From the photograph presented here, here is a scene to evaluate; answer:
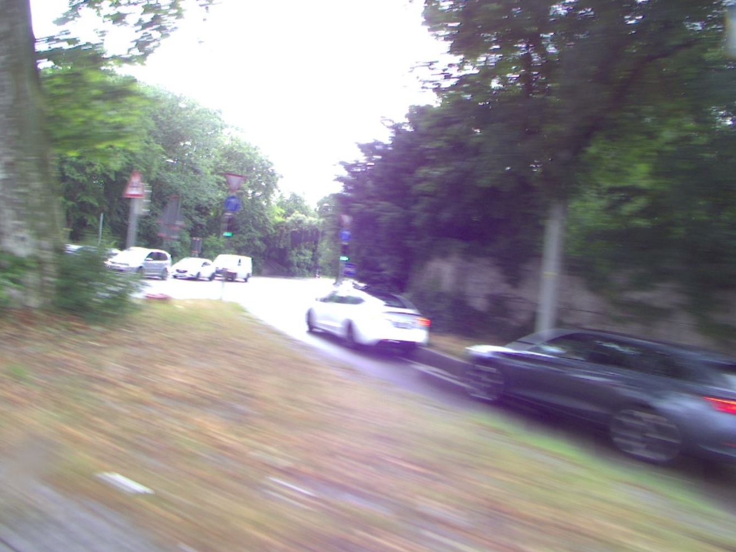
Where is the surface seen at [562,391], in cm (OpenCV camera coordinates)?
(268, 153, 770)

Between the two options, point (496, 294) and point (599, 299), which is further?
point (496, 294)

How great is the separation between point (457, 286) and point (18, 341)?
12.9 meters

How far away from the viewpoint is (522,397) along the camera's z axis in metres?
8.25

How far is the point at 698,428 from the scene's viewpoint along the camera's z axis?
6.26 m

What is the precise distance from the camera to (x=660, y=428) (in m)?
6.63

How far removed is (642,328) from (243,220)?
60344mm

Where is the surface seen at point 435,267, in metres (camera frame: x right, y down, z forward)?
(2.22, -0.26, 18.26)

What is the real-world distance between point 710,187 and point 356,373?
8.24 meters

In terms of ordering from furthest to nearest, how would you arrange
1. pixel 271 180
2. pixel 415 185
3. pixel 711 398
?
pixel 271 180 → pixel 415 185 → pixel 711 398

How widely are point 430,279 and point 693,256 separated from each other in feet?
24.4

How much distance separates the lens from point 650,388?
6.73m

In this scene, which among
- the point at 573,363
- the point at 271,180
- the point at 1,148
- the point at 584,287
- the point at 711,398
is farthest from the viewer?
the point at 271,180

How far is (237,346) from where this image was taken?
9.34 m

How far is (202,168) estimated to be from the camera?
6362cm

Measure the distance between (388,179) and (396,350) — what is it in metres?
8.31

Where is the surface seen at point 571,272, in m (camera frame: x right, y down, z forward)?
(5.96, -0.08, 16.38)

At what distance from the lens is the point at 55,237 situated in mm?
9101

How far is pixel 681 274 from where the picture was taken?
14.0 m

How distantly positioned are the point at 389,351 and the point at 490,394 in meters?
4.55

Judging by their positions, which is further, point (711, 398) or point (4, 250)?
point (4, 250)

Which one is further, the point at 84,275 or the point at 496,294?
the point at 496,294

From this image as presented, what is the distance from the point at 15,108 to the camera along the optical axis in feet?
28.2
